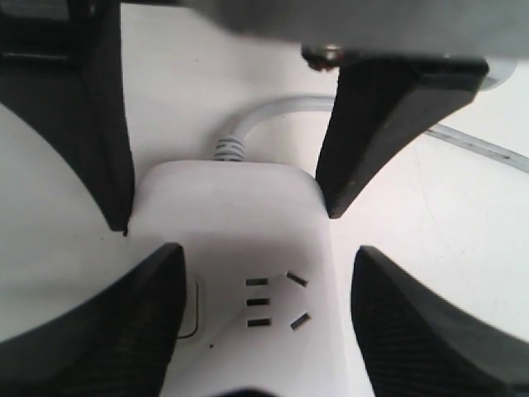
Question: Is the switches at column 192, row 309 higher or lower than the gripper's aim point in the wrist camera, and by what distance? Use a full sentence.
Answer: The tool-frame vertical offset from the gripper line to the switches at column 192, row 309 comes out to 0.8 cm down.

Question: How far does the switches at column 192, row 309 lie from the point of view of this shot? Use a full sentence.
Answer: The distance between the lens and the switches at column 192, row 309 is 12.7 cm.

Question: What's the lateral misalignment of the switches at column 192, row 309 relative to the jaws? Use a full sentence.
Answer: Measured sideways from the fingers, the position of the switches at column 192, row 309 is 2.4 cm left.

